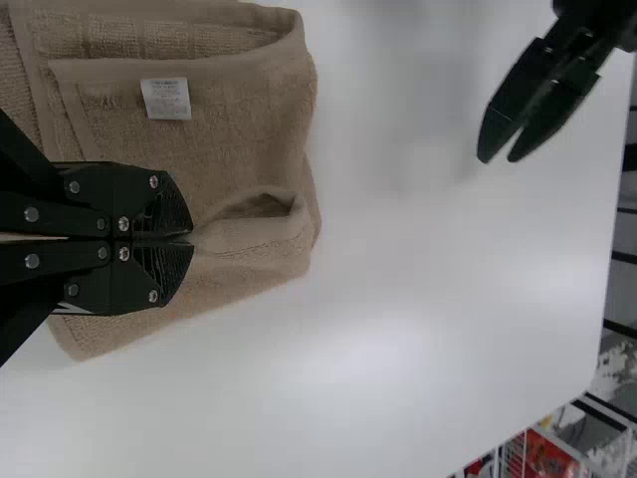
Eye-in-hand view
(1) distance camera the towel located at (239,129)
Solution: 30 cm
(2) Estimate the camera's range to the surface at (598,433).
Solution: 257 cm
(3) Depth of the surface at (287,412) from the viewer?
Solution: 38 cm
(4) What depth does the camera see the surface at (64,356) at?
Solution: 28 cm
